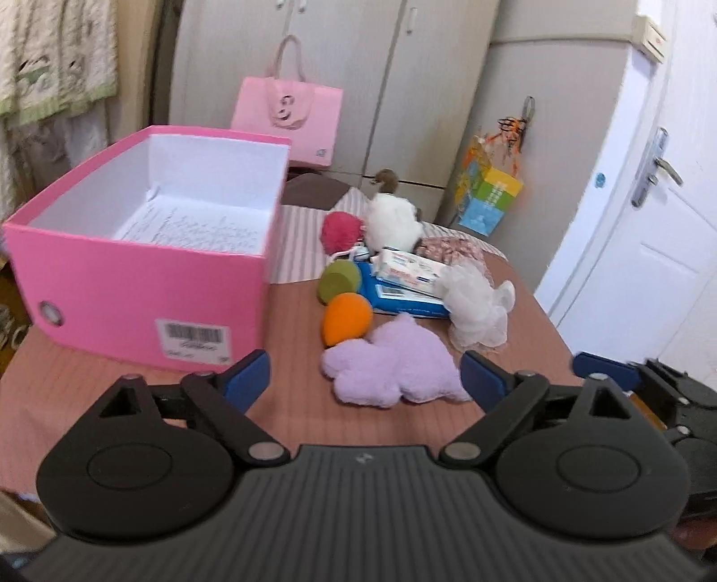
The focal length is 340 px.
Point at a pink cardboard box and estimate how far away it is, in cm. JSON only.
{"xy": [143, 257], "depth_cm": 15.2}
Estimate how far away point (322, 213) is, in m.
0.483
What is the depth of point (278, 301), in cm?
30.7
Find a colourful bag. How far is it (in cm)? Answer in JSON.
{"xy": [302, 112], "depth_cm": 88.3}
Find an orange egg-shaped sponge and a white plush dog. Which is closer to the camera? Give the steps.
Orange egg-shaped sponge: at (349, 314), depth ≈ 26.9 cm
White plush dog: at (389, 221), depth ≈ 36.8 cm
Comparison: 26.9 < 36.8
Answer: orange egg-shaped sponge
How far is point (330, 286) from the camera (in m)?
0.310
